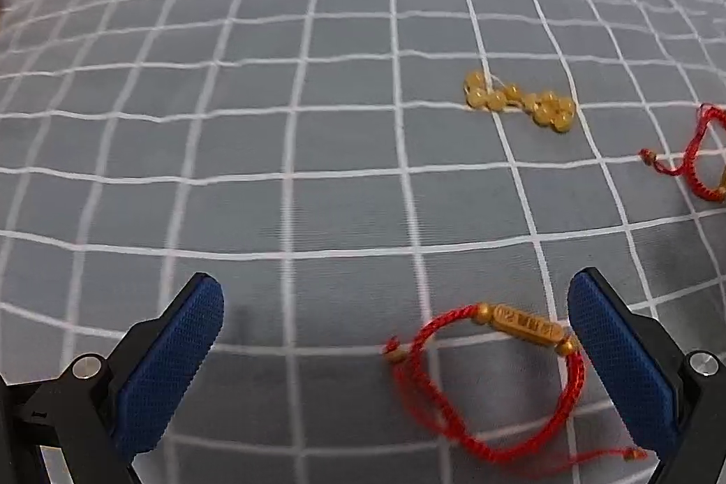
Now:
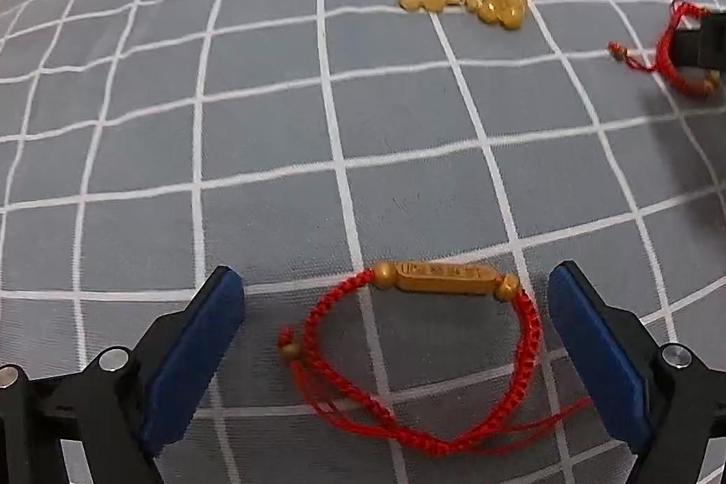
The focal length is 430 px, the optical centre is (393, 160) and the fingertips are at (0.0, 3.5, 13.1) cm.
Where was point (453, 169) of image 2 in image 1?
[510, 258]
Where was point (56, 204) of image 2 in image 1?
[140, 254]
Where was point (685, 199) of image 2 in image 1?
[693, 290]
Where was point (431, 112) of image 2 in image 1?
[492, 207]
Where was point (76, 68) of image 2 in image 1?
[155, 119]
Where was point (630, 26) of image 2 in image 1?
[660, 131]
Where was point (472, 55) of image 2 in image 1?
[528, 158]
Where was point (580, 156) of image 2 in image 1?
[611, 252]
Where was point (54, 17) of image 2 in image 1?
[128, 59]
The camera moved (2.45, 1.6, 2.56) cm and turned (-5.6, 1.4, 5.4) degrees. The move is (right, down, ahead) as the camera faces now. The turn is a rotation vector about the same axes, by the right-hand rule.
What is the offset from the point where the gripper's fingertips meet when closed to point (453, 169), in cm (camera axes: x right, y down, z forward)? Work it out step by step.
In image 1: (510, 258)
Lens distortion: too large to triangulate
Estimated depth ≈ 13.9 cm
Right of the camera = (x - centre x) · depth / focal length = (453 - 393) · 13.9 / 430 = 1.9 cm
Down from the camera = (y - centre y) · depth / focal length = (169 - 160) · 13.9 / 430 = 0.3 cm
From the fingertips = (right, down, depth) - fingertips = (1.9, 0.3, 13.9) - (0.0, 3.5, 13.1) = (1.9, -3.2, 0.8) cm
Between the fingers? no
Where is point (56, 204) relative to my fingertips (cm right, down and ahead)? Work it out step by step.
In image 1: (140, 254)
Lens distortion: too large to triangulate
Estimated depth ≈ 12.6 cm
Right of the camera ≈ -12.8 cm
Down from the camera ≈ 1.7 cm
From the fingertips = (right, down, depth) - fingertips = (-12.8, 1.7, 12.6) - (0.0, 3.5, 13.1) = (-12.8, -1.8, -0.5) cm
Between the fingers? no
